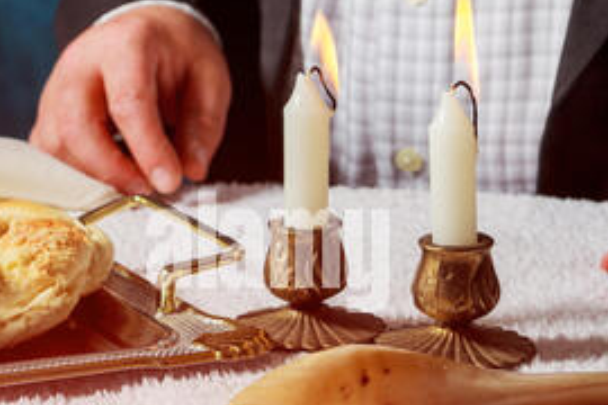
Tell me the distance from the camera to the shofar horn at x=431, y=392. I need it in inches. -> 29.6 in from the camera.
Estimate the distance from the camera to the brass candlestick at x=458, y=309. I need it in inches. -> 32.5 in, roughly.
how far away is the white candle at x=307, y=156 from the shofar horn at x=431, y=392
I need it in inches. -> About 6.0 in apart.
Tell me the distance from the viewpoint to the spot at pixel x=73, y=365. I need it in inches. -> Close to 30.8 in.
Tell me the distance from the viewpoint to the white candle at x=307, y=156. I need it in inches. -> Estimated at 33.6 in.
